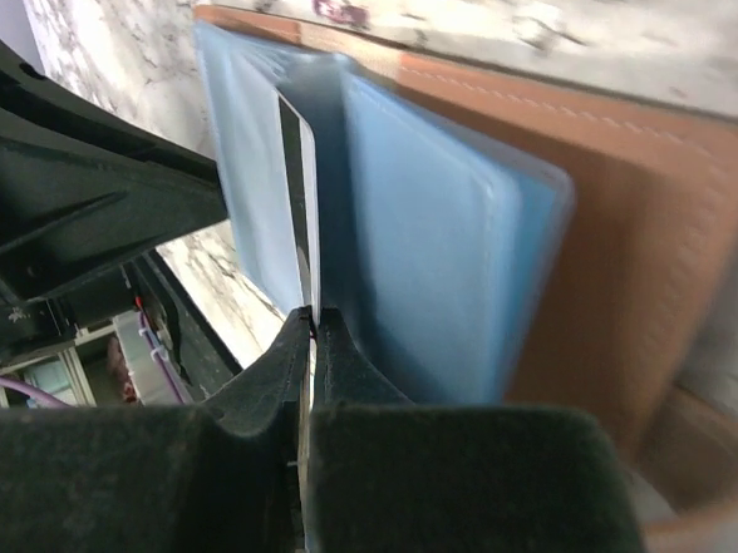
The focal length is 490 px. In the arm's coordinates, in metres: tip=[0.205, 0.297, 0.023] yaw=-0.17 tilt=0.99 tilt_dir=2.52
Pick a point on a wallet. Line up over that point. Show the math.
Wallet: at (647, 246)
Spot straight below the gripper: (341, 311)
Offset right in the picture ≈ 0.078 m
Offset up in the picture ≈ 0.053 m
Picture right, in the arm's axes = (cos(yaw), sin(yaw)) = (cos(-0.17), sin(-0.17)) = (0.986, -0.169)
Picture up, in the arm's axes = (-sin(yaw), cos(yaw)) = (0.169, 0.986)
Move = offset right × picture right + offset up × picture up = 0.078 × (0.986, -0.169) + 0.053 × (0.169, 0.986) = (0.086, 0.039) m
Goal = tip + move = (0.205, 0.297) + (0.086, 0.039) = (0.291, 0.336) m
Length of the move = √(0.086² + 0.039²) = 0.094 m
Lined up to begin with (within 0.02 m)? 0.094 ≥ 0.02, so no
